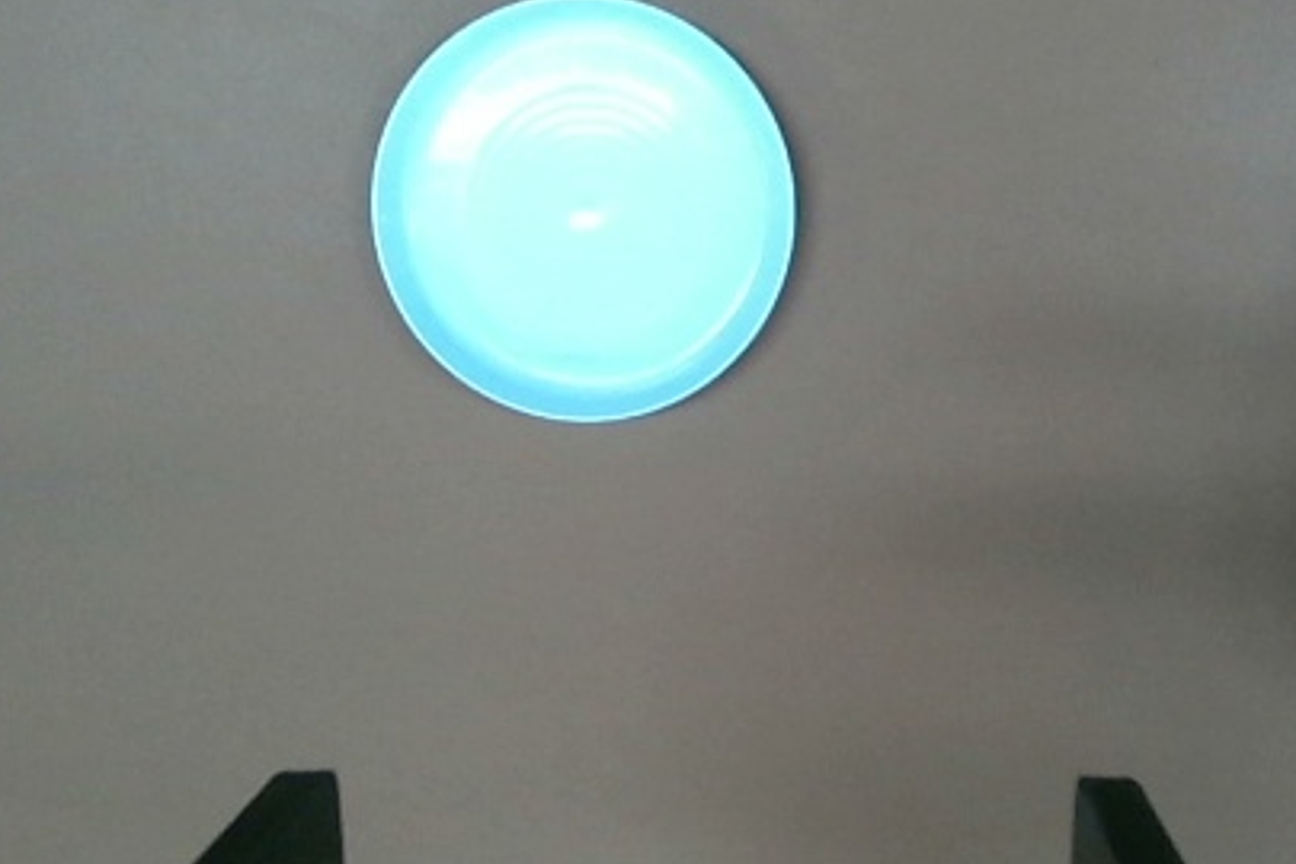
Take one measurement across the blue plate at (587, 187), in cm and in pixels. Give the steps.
Physical span ≈ 18.4 cm
Edges: (372, 208), (792, 208)
Span in pixels = 792 - 372 = 420 px
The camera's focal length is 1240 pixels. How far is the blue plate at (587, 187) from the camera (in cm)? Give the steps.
Distance = focal length * physical span / span in pixels = 1240 * 18.4 / 420 = 54.3 cm
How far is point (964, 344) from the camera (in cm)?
56.3
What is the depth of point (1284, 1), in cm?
53.6
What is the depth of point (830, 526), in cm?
57.7
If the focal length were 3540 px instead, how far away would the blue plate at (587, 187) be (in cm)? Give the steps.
Distance = focal length * physical span / span in pixels = 3540 * 18.4 / 420 = 155.1 cm
